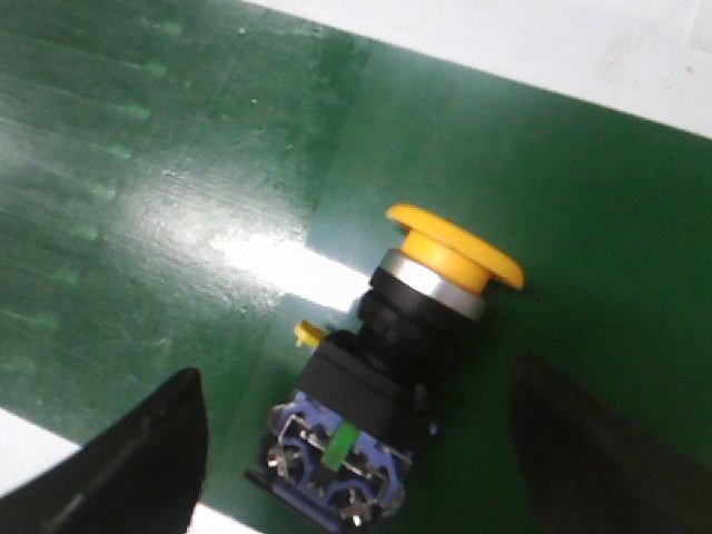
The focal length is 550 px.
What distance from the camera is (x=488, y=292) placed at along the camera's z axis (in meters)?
0.16

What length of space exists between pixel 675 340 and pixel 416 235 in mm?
79

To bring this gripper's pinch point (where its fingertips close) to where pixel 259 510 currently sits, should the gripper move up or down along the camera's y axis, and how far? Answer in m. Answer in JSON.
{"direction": "down", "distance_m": 0.042}

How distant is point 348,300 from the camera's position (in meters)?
0.16

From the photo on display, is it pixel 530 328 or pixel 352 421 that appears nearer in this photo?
pixel 352 421

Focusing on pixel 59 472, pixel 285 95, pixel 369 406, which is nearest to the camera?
pixel 59 472

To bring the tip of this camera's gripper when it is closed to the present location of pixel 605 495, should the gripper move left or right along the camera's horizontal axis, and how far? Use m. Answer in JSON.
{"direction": "right", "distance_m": 0.032}

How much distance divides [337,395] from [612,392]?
0.259 feet

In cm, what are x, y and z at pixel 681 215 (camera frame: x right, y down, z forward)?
(9.2, -1.1, 15.5)

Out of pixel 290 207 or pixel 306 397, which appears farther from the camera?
pixel 290 207

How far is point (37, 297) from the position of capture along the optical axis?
0.18 meters

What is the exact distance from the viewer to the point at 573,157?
0.527 ft

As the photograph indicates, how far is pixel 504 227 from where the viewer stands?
16.1 centimetres

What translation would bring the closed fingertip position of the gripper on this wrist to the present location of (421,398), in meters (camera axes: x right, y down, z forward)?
(0.014, 0.003, 0.016)

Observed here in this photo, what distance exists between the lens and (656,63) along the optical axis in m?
0.17

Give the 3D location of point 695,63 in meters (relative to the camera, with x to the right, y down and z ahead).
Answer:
(0.103, -0.057, 0.165)

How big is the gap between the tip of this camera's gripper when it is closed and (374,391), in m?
0.01

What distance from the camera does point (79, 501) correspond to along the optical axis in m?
0.07

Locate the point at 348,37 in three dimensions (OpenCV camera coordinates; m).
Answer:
(-0.001, -0.069, 0.174)

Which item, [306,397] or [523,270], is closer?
[306,397]

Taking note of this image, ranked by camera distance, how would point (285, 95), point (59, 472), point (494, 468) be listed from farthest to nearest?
1. point (285, 95)
2. point (494, 468)
3. point (59, 472)

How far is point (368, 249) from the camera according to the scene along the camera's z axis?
0.542 ft

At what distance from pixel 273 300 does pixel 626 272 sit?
0.10 m

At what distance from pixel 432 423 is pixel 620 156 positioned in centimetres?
9.3

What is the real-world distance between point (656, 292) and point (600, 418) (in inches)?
3.25

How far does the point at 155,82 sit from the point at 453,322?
12.5cm

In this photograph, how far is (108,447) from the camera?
3.24 inches
